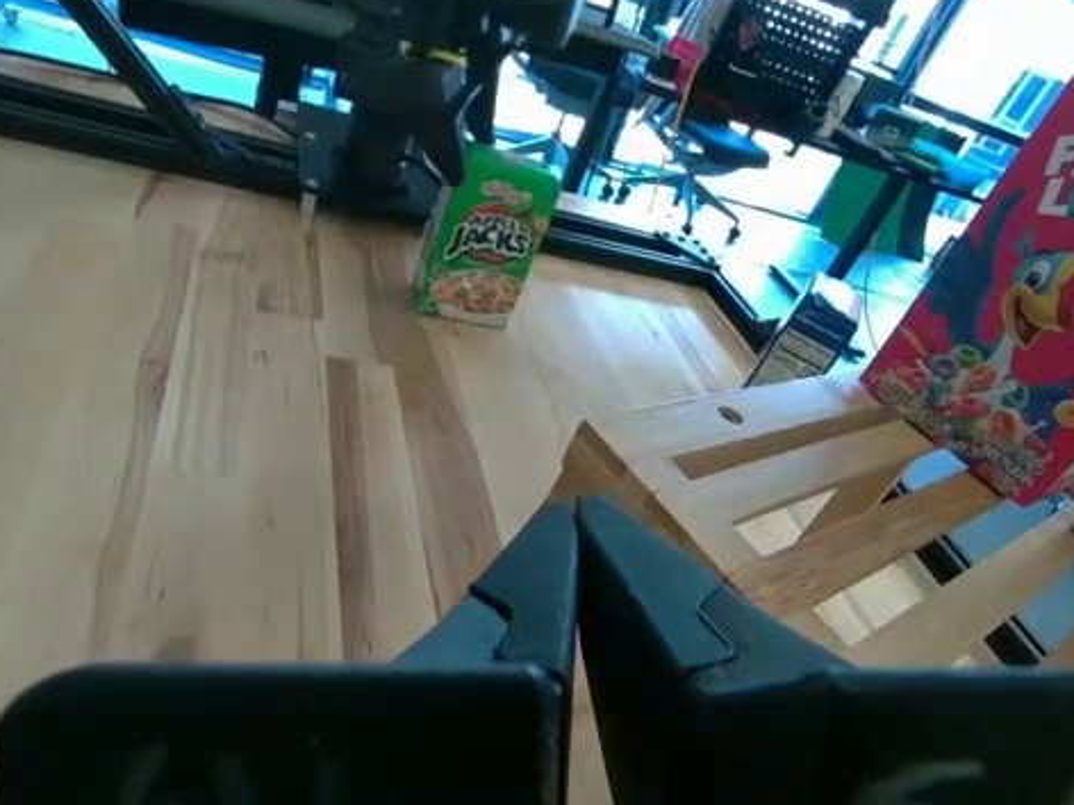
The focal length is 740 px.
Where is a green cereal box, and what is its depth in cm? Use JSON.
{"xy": [492, 212], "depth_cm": 51.0}
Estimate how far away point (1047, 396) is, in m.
0.234
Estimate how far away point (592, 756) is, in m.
0.315
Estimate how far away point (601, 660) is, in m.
0.087
